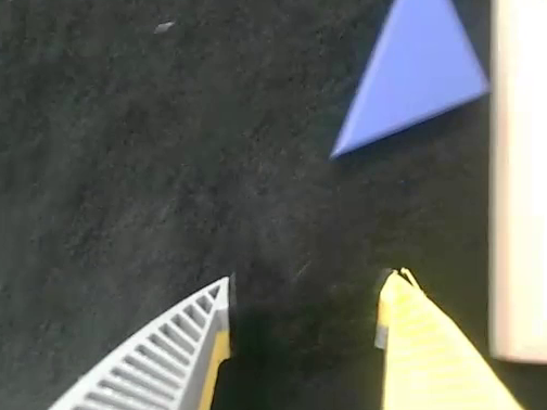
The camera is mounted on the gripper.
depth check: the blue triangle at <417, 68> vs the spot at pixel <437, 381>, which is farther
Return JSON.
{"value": "blue triangle at <417, 68>"}

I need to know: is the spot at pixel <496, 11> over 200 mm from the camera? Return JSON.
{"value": false}

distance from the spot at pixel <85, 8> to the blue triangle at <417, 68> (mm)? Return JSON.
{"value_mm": 96}

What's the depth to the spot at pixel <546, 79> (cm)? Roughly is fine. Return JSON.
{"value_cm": 15}

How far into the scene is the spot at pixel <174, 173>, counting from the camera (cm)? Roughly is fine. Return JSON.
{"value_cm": 14}

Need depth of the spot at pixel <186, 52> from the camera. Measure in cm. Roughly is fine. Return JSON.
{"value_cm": 14}

